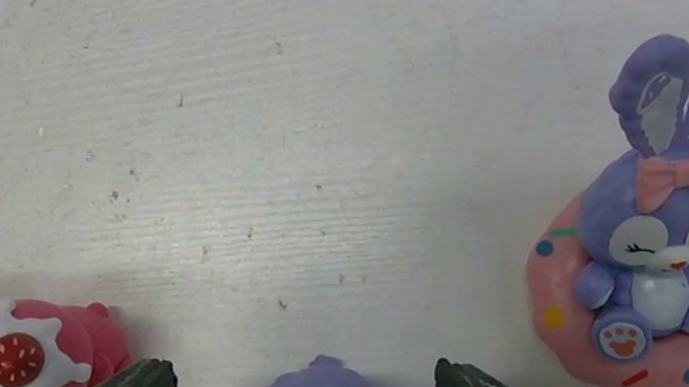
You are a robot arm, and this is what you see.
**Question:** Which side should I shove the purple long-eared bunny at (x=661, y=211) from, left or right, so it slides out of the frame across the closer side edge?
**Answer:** left

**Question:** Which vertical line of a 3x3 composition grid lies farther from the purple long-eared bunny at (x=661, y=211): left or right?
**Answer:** left

